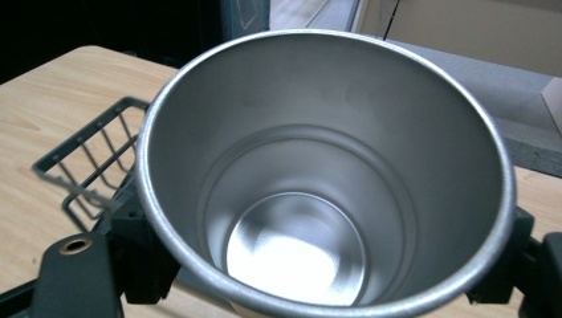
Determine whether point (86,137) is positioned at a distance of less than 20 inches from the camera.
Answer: Yes
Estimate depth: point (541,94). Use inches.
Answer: 69
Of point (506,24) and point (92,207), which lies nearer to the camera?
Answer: point (92,207)
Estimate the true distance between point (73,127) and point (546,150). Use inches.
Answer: 74
